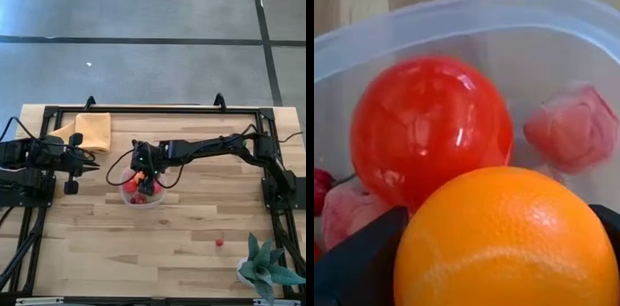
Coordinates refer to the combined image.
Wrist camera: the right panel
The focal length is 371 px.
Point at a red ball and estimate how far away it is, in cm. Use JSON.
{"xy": [429, 124], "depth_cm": 10.2}
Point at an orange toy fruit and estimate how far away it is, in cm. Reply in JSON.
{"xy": [506, 260], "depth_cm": 6.8}
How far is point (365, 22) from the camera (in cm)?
16.8
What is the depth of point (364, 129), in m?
0.110
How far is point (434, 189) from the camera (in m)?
0.104
